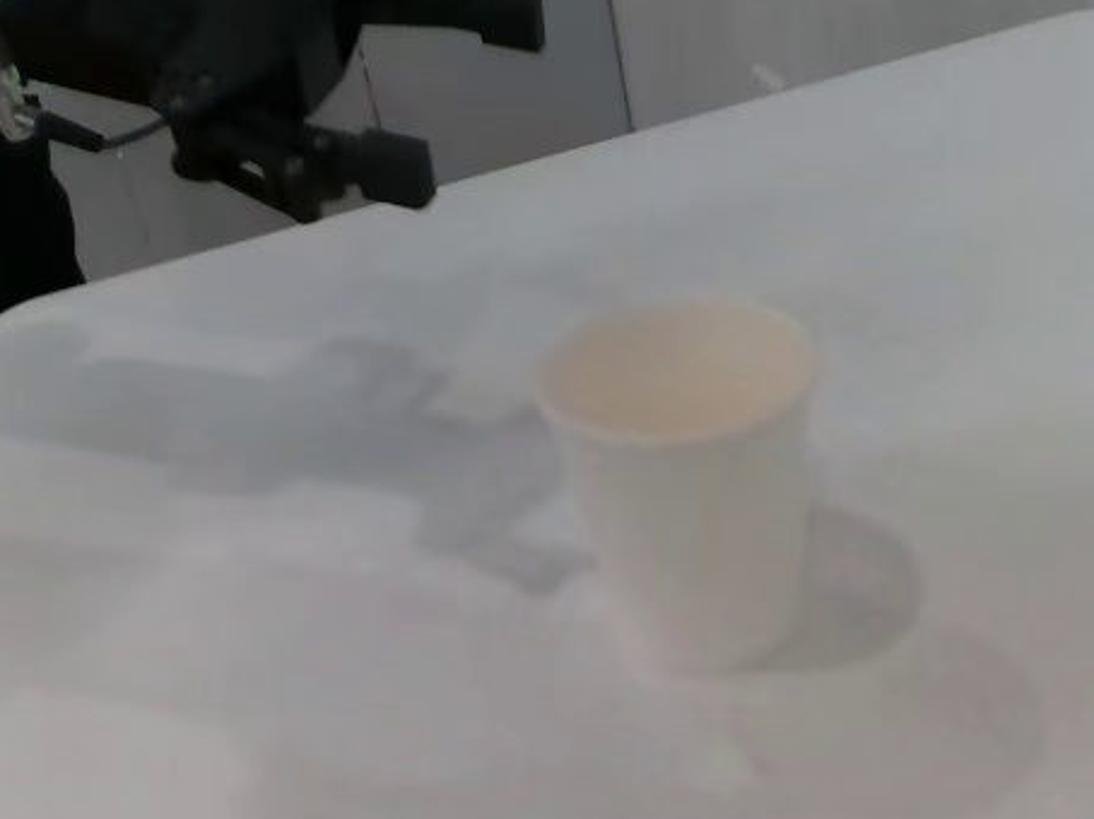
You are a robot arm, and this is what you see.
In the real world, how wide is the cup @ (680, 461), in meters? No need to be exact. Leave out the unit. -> 0.06
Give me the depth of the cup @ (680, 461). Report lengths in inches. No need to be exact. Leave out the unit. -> 14
